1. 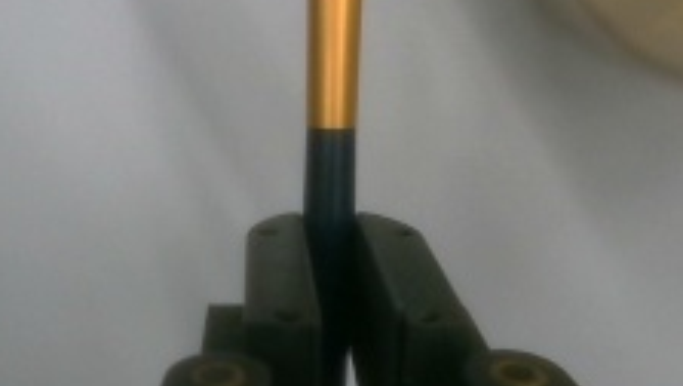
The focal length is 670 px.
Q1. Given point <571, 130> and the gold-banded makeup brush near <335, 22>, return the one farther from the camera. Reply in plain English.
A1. Point <571, 130> is further.

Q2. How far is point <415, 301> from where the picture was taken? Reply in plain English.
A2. Around 3.0 inches.

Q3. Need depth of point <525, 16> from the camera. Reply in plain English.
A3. Looks like 7.1 inches.

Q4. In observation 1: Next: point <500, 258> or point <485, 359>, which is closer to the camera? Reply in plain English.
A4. Point <485, 359>, it seems.

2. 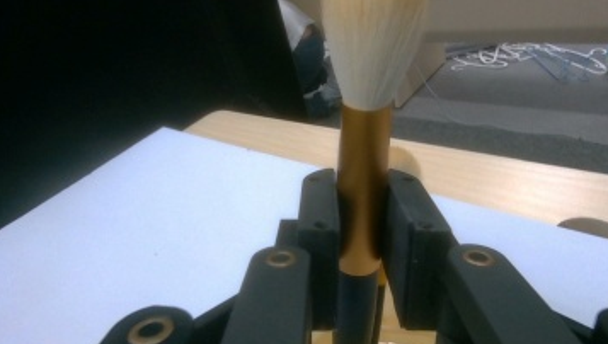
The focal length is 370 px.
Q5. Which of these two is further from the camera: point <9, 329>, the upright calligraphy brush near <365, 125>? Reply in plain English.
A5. Point <9, 329>.

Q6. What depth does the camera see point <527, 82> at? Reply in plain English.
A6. 68.7 inches, roughly.

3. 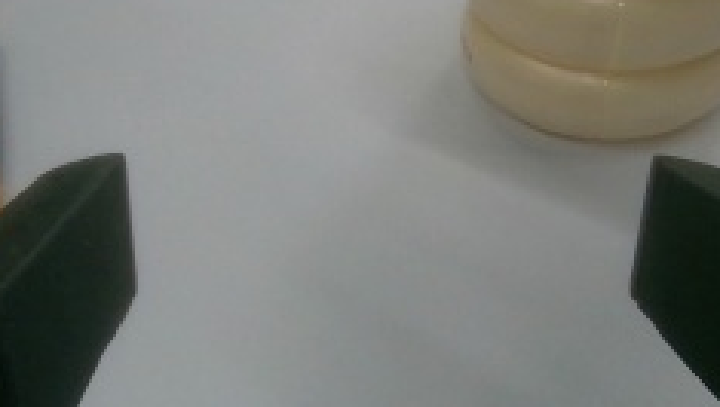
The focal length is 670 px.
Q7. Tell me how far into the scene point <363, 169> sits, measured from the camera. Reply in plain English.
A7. I'd estimate 10.0 inches.

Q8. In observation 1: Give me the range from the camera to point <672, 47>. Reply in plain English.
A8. Somewhere near 6.7 inches.

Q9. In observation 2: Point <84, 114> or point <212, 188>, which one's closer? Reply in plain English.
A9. Point <212, 188>, it seems.

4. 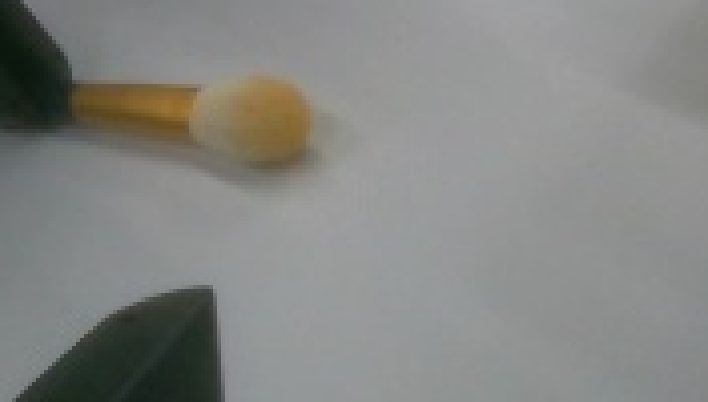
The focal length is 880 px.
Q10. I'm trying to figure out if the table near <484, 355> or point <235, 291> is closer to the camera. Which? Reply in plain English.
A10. The nearer one is the table near <484, 355>.

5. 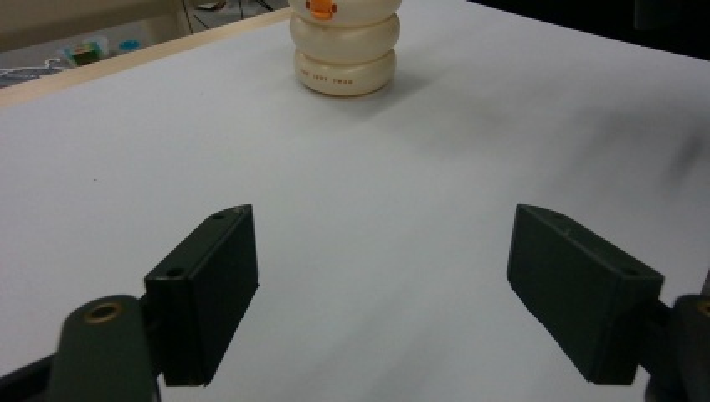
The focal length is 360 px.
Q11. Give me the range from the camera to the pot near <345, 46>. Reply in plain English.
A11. The depth is 12.1 inches.

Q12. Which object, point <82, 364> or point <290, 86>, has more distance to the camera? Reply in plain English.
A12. I'd go with point <290, 86>.

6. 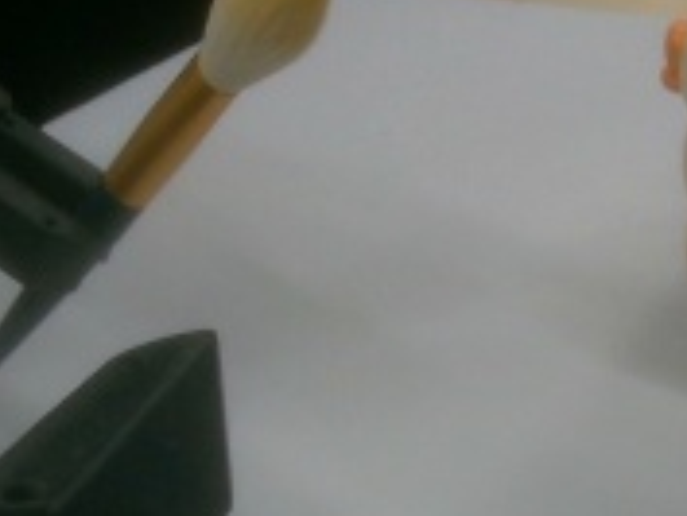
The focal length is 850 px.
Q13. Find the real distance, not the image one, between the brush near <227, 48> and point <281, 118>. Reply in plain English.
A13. About 12.1 inches apart.

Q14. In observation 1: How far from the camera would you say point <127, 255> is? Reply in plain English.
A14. Estimated at 6.2 inches.

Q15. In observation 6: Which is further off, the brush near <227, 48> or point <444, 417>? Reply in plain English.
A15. Point <444, 417> sits farther back.

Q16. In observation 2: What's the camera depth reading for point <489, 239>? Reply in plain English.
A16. Approximately 10.4 inches.

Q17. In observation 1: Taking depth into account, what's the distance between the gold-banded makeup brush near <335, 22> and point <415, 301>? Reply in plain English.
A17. 1.4 inches

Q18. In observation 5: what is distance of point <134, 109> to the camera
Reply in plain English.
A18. 13.1 inches.

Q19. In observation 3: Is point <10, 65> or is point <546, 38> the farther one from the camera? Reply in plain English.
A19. That's point <10, 65>.

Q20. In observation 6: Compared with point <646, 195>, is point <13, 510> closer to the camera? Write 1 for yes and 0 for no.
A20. 1

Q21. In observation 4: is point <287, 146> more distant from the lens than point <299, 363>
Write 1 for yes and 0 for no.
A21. 1

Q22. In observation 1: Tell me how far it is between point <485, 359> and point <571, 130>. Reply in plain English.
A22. Straight line: 4.8 inches.

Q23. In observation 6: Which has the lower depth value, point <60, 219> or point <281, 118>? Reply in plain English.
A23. Point <60, 219>, it seems.

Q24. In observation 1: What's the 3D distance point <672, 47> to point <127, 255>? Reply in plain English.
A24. approx 5.5 inches

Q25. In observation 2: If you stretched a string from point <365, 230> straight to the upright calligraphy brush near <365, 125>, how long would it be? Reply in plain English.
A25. About 1.1 inches.

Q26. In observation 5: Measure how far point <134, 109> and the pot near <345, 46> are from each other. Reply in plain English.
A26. Just about 8.0 inches.

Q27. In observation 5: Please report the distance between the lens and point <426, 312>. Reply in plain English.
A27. About 7.7 inches.

